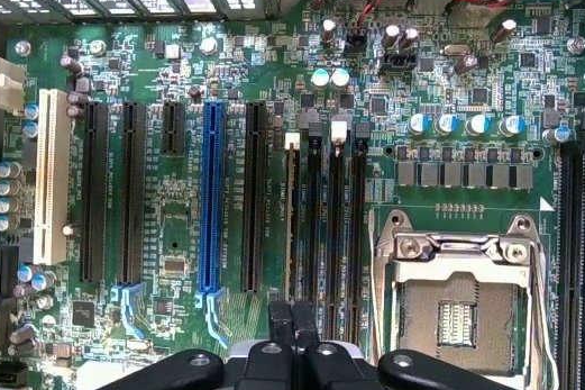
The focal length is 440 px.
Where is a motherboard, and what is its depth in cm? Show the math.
Position in the image: (201, 173)
Endpoints: (2, 196), (572, 180)
Size in pixels = √((572 − 2)² + (196 − 180)²) = 570 px
Actual size ≈ 27.2 cm
Depth = focal length × actual size / size in pixels = 440 × 27.2 / 570 = 21.0 cm
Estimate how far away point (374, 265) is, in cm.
20.5
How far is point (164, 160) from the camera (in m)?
0.222
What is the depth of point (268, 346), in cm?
11.5
